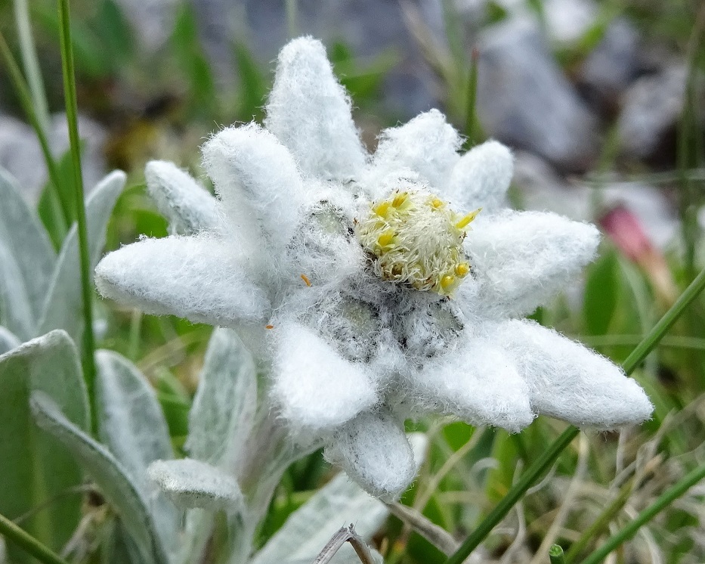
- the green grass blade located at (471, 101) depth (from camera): 9.2 centimeters
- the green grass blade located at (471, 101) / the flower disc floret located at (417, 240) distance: 3.0 centimeters
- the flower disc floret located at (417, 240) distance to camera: 6.6 centimeters
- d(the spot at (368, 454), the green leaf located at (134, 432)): 2.5 centimeters
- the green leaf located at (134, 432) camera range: 8.1 centimeters
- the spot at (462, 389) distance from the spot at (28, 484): 3.2 centimeters
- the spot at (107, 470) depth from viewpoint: 7.1 centimeters
